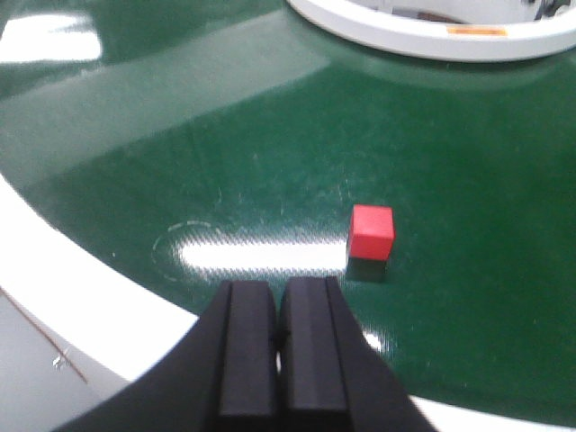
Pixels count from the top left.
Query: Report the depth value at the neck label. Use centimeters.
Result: I don't see the neck label anywhere in the frame.
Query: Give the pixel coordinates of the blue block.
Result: This photo doesn't show any blue block.
